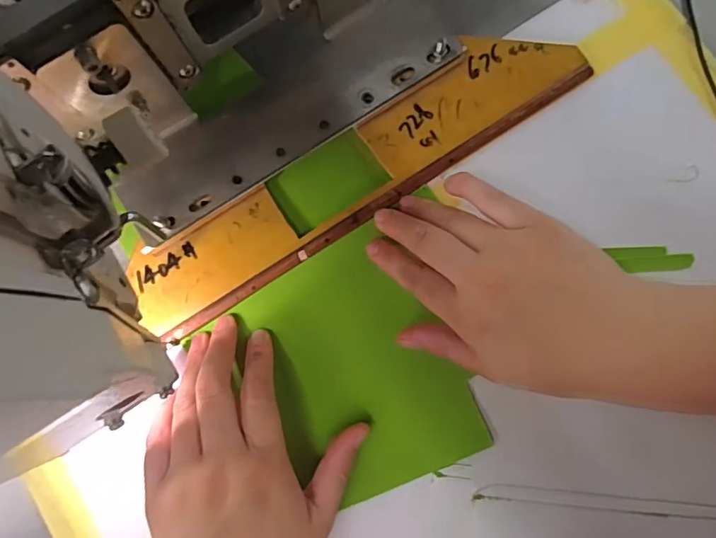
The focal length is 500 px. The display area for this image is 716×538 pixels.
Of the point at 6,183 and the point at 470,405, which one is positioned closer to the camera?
the point at 6,183

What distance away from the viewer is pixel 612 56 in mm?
311

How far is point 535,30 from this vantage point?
31.7 centimetres

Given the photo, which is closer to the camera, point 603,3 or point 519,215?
point 519,215

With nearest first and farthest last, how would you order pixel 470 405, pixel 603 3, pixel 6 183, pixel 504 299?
pixel 6 183, pixel 504 299, pixel 470 405, pixel 603 3

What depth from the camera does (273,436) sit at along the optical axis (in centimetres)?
25.7

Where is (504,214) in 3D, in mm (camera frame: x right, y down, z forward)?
(71, -26, 243)

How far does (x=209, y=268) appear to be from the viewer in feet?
0.980

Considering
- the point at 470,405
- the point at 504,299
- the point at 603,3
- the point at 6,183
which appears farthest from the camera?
the point at 603,3

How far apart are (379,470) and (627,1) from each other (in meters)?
0.321

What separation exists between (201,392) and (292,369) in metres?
0.055

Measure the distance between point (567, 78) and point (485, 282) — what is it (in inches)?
6.06

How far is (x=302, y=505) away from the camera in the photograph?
0.841ft

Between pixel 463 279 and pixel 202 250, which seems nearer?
pixel 463 279

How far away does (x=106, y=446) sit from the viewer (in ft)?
0.982

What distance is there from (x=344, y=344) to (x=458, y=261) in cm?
8.8

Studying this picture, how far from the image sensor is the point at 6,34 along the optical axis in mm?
211

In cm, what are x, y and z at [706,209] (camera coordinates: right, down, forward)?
(20.4, -3.5, 29.6)

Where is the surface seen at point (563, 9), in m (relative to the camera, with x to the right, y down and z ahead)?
(0.129, -0.163, 0.318)

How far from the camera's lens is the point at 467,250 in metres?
0.246

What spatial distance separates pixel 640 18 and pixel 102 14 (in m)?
0.304

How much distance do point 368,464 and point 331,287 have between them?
10.2 cm

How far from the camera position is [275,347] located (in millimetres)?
295
